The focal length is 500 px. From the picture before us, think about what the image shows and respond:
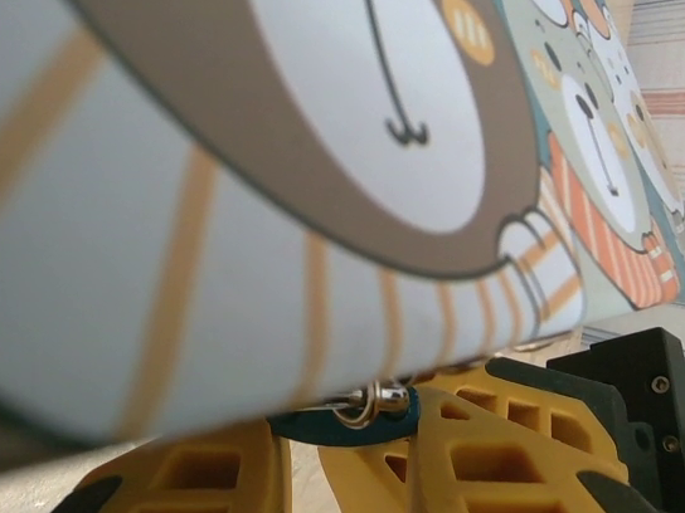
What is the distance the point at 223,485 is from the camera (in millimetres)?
71

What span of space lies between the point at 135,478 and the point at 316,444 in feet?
0.084

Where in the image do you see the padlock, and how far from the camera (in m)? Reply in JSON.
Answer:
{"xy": [319, 428], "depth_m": 0.077}

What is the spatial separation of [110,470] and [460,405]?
5.3 cm

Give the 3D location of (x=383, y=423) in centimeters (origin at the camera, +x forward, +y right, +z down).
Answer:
(7.6, 0.6, 2.6)

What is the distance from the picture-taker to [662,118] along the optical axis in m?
0.586

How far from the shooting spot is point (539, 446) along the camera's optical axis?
0.070 meters

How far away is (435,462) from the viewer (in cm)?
6.9

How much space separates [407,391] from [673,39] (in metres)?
0.684

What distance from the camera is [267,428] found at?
77mm

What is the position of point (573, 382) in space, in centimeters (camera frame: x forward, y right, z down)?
(12.2, 5.7, 3.1)

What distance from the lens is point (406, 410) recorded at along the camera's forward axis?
0.258 feet

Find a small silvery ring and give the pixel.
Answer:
[367,406]

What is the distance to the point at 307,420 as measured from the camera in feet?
0.257

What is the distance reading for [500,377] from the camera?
116mm
